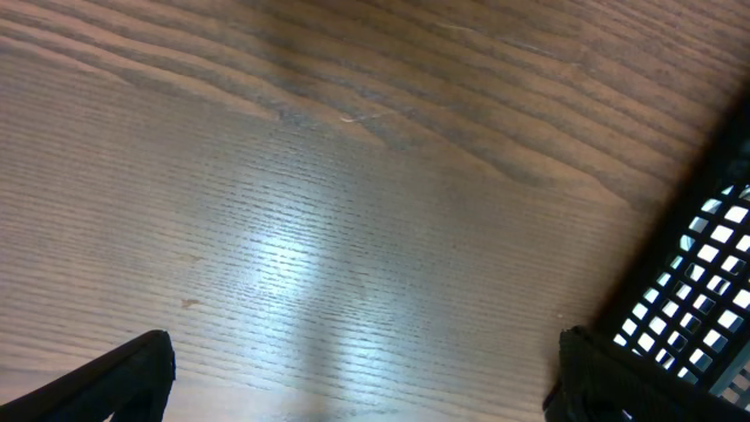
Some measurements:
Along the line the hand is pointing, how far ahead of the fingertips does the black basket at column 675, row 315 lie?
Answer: About 9.7 cm along the axis.
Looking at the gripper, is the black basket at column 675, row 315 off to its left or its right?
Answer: From what I can see, right.
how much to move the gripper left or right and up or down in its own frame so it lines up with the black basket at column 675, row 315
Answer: Go 17.0 cm to the right and 7.6 cm down.
